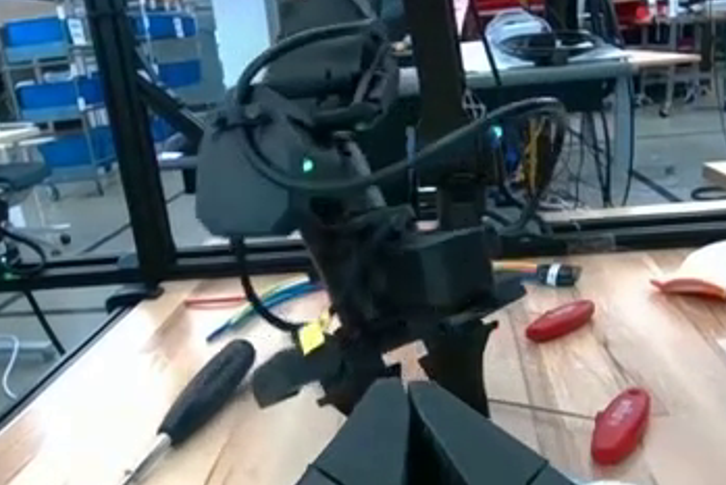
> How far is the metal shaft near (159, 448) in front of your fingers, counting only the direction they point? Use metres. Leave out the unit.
0.291
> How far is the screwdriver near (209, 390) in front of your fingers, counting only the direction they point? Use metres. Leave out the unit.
0.343
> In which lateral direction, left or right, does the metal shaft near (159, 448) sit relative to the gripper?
left
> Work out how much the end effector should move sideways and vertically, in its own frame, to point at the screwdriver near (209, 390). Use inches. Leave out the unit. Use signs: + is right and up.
-4.2, -7.1
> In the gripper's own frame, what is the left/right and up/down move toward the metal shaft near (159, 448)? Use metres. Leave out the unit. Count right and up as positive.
-0.132, -0.195
